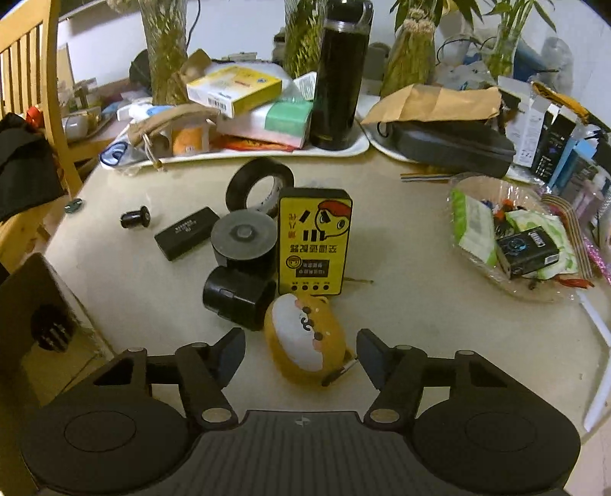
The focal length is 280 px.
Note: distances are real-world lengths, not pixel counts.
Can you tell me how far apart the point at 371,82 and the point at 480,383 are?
82.6cm

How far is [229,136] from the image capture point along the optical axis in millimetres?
402

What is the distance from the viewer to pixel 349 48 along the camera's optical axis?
0.287 metres

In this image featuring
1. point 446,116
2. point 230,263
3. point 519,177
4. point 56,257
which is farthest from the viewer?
point 519,177

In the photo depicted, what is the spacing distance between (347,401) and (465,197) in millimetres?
279

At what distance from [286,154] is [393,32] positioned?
2.581 feet

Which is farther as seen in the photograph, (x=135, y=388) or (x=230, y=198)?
(x=230, y=198)

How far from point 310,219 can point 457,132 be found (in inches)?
11.77

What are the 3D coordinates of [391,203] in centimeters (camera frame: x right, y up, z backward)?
(11.4, 7.8, -34.7)

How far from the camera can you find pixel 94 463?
0.108ft

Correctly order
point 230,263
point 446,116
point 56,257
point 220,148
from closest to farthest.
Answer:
point 230,263 → point 56,257 → point 446,116 → point 220,148

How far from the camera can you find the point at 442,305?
0.255 metres

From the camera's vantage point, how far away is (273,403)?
19.4 centimetres

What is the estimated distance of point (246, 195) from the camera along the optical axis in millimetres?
261

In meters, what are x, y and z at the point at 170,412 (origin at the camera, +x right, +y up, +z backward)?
(-0.030, -0.033, -0.054)

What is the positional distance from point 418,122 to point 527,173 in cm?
32.9

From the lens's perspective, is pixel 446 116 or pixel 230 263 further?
pixel 446 116

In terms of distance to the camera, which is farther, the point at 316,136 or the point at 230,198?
the point at 316,136

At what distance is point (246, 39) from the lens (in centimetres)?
74.9

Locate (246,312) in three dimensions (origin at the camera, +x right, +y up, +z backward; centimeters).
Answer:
(-4.0, -3.4, -20.1)

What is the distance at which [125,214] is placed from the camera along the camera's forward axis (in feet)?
0.919

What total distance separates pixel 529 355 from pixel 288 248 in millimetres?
271

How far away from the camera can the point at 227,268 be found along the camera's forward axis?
219 millimetres
